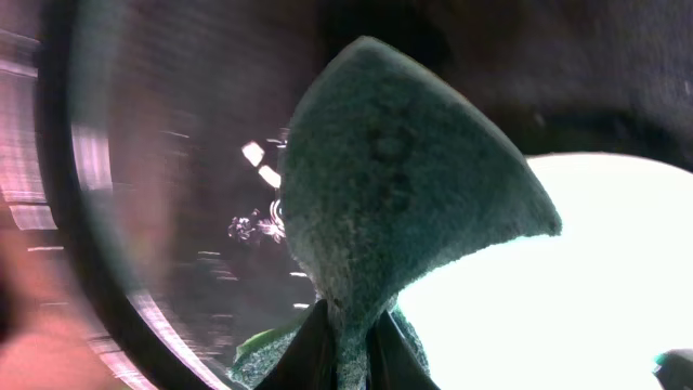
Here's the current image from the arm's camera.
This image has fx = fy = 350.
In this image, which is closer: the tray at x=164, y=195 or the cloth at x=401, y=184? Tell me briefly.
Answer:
The nearer one is the cloth.
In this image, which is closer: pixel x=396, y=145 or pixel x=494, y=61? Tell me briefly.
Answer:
The nearer one is pixel x=396, y=145.
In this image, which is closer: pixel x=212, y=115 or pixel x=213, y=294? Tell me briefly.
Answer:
The nearer one is pixel x=212, y=115.
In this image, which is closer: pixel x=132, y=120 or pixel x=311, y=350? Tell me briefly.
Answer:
The nearer one is pixel x=311, y=350.
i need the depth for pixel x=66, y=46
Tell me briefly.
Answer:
Its depth is about 12.1 cm.
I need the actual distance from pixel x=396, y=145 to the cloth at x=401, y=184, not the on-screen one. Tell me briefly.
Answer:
About 1.1 cm apart.
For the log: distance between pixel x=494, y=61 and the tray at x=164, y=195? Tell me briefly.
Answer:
I'd say 13.6 cm.
